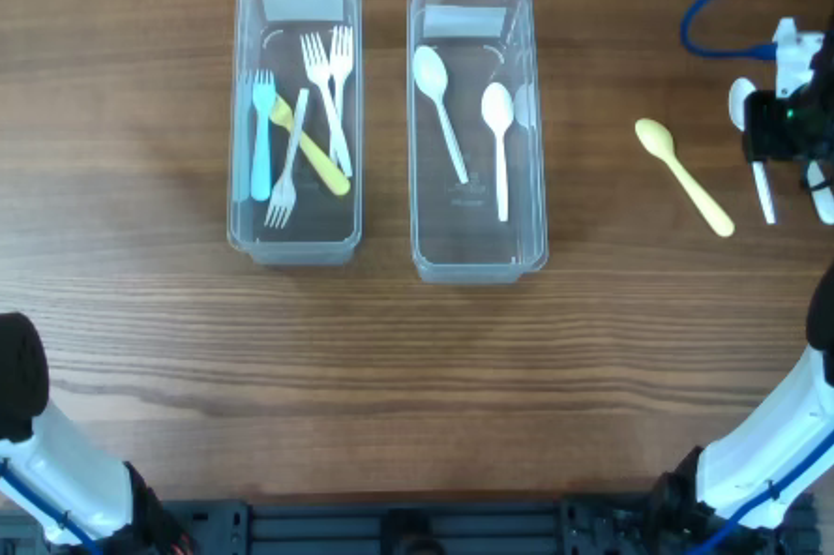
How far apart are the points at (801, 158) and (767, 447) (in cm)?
34.9
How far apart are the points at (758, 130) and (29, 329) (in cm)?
68.5
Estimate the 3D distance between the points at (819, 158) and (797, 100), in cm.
7.8
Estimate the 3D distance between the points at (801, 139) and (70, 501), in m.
0.70
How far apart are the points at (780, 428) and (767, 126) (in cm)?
35.6
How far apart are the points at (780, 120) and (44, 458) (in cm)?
70.6
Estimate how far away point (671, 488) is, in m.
0.71
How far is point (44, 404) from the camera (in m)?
0.51
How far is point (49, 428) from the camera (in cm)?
56.7
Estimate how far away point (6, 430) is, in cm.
49.8
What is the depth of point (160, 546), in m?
0.72
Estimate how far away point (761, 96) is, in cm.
84.2
